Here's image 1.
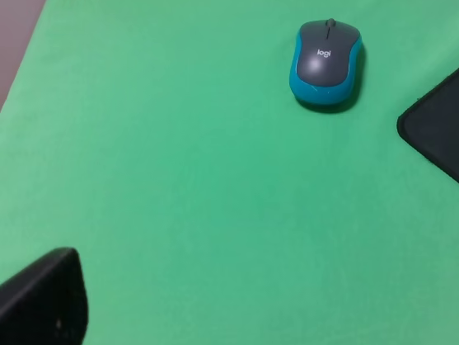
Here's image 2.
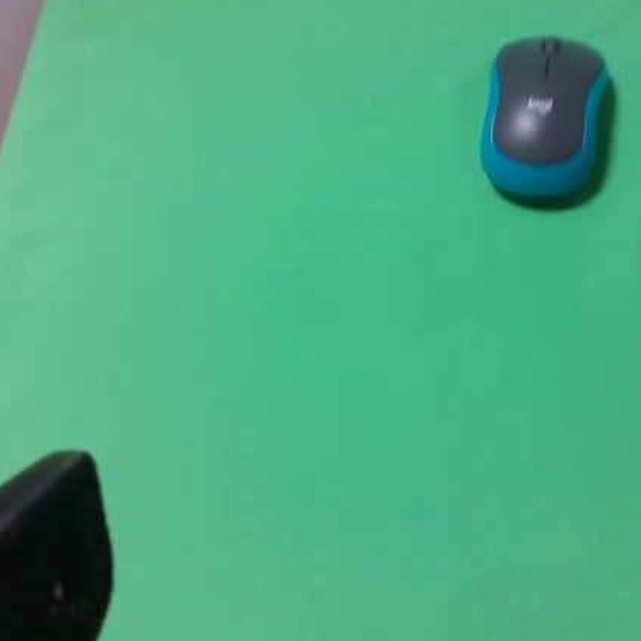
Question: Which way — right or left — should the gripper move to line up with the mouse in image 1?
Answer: Right

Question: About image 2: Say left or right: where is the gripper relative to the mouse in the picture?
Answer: Left

